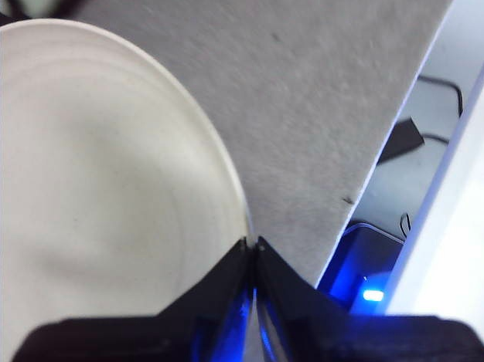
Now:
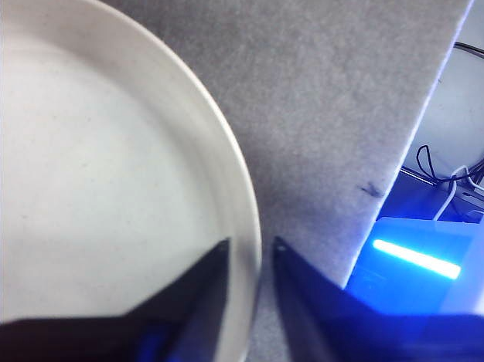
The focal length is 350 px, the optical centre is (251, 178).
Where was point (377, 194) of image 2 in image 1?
[351, 202]
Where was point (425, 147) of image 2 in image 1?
[406, 216]
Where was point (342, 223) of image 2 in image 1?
[333, 217]
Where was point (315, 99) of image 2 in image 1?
[320, 154]
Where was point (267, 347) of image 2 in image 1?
hidden
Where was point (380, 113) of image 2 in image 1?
[353, 162]
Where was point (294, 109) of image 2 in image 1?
[309, 158]
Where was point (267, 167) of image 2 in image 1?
[294, 186]
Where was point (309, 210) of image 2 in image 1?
[316, 210]
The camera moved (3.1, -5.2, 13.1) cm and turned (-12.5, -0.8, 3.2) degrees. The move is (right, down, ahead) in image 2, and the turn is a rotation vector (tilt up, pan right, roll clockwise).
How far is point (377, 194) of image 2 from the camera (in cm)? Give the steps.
Match in image 1: (351, 202)
Lens distortion: small
Without the rotation = (351, 202) rotated by (12.5, 0.8, -3.2) degrees = (356, 119)
Parallax in y = 119 − 194 = -75 px
Pixels from centre = 119 − 178 = -59 px
Depth = (focal length × move down − pixels from centre × move ahead) ÷ parallax = (350 × (-5.2) − (-59) × 13.1) ÷ (-75) = (-1820 − (-772.9)) ÷ (-75) = -1047.1 ÷ (-75) = 14.0 cm
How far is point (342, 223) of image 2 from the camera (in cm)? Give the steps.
Match in image 1: (333, 217)
Lens distortion: small
Without the rotation = (333, 217) rotated by (12.5, 0.8, -3.2) degrees = (338, 136)
Parallax in y = 136 − 223 = -87 px
Pixels from centre = 136 − 178 = -42 px
Depth = (focal length × move down − pixels from centre × move ahead) ÷ parallax = (350 × (-5.2) − (-42) × 13.1) ÷ (-87) = (-1820 − (-550.2)) ÷ (-87) = -1269.8 ÷ (-87) = 14.6 cm
